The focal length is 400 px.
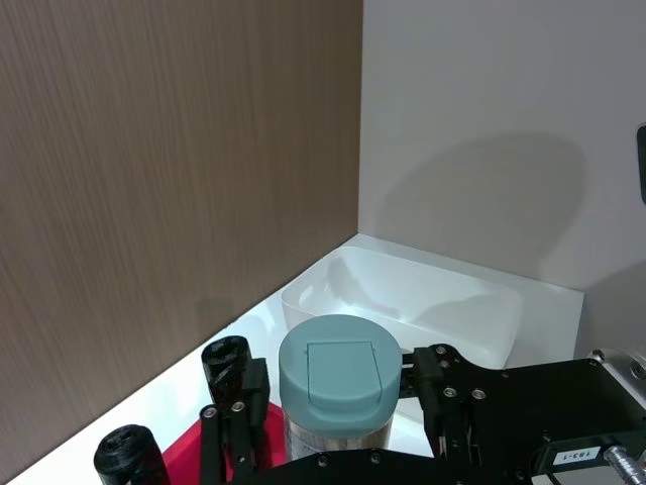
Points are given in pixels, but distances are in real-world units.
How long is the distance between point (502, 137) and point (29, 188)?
0.71m

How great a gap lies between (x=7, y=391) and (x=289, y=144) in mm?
506

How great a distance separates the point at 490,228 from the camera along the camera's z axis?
793 millimetres

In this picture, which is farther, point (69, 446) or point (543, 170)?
point (543, 170)

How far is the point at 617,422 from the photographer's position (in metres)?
0.18

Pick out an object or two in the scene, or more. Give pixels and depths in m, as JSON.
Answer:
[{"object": "white box", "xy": [485, 323], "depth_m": 0.598}]

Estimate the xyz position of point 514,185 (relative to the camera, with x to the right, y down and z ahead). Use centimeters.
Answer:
(35.2, -9.5, 73.6)

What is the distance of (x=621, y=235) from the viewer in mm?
669

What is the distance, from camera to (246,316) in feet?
2.28

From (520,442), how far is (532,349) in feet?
1.68

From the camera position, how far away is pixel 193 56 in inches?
19.70

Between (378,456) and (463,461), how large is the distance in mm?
32

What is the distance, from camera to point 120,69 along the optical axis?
0.43m

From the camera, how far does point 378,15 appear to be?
2.492ft

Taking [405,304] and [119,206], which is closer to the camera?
[119,206]

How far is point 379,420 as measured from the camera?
16.1cm

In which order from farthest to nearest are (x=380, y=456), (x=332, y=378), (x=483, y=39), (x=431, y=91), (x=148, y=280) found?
(x=431, y=91) → (x=483, y=39) → (x=148, y=280) → (x=332, y=378) → (x=380, y=456)

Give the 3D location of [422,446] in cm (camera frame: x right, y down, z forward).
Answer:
(11.5, 24.7, 46.6)
